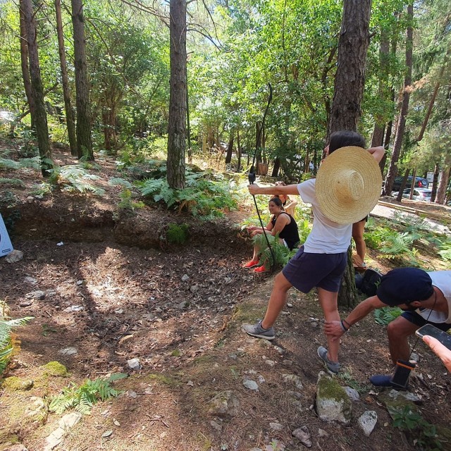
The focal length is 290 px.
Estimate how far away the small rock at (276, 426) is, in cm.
207.6
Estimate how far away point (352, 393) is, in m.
2.462
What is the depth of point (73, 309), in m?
4.223
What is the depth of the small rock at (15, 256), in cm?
512.5
